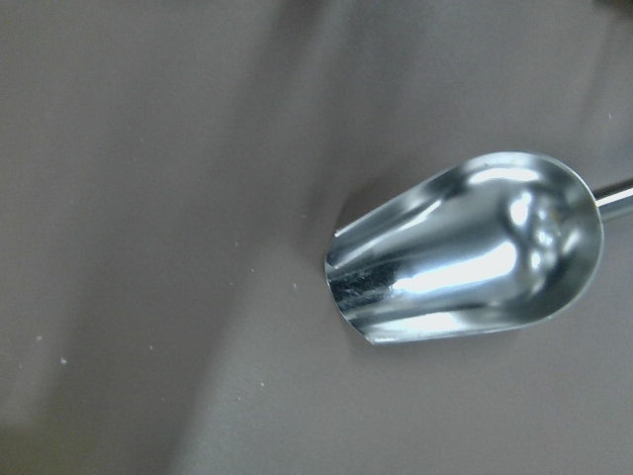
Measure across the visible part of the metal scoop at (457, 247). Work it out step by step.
Real size ≈ 15.1 cm
Endpoints: (325, 270), (601, 224)
Apparent size = √((601 - 325)² + (270 - 224)²) = 280 px
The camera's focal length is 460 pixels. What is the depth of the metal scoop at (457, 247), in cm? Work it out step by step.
Distance from the camera = focal length × real size / apparent size = 460 × 15.1 / 280 = 24.8 cm
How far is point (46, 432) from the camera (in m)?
0.267
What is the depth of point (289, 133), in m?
0.273
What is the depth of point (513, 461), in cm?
28.7
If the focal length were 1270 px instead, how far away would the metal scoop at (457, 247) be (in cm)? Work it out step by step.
Distance from the camera = focal length × real size / apparent size = 1270 × 15.1 / 280 = 68.5 cm
